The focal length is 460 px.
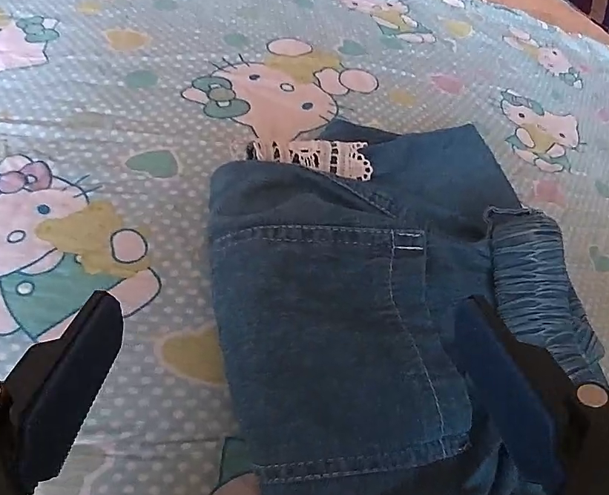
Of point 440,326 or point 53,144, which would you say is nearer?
point 440,326

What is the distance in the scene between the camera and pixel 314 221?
181mm

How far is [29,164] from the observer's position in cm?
20.3

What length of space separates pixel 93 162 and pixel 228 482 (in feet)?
0.548

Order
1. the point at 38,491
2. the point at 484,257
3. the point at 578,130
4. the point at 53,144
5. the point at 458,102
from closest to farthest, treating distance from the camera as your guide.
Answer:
the point at 38,491 < the point at 484,257 < the point at 53,144 < the point at 458,102 < the point at 578,130

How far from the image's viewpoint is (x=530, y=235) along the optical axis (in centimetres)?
18.0

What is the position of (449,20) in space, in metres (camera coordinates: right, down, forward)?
(0.161, -0.242, 0.434)

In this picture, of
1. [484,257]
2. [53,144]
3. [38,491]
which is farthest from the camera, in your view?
[53,144]

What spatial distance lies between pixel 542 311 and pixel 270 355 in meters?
0.107

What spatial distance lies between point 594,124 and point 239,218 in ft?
1.341

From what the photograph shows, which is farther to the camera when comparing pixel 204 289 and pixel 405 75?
pixel 405 75

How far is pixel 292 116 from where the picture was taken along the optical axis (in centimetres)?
27.6

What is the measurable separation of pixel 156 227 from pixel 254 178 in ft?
0.181

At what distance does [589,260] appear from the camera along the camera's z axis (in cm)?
27.3

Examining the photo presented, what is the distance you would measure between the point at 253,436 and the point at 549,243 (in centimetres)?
14.1

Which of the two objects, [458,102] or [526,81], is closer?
[458,102]

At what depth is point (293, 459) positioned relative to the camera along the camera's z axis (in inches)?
5.58

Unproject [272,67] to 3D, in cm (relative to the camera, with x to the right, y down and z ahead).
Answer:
(-2.2, -12.5, 29.9)

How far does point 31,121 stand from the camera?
219 mm

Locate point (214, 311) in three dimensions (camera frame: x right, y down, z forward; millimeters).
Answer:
(-38, 28, 192)

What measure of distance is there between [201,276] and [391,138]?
0.130 m

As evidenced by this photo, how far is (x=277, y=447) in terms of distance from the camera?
0.476 ft

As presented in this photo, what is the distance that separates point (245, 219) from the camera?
0.604ft
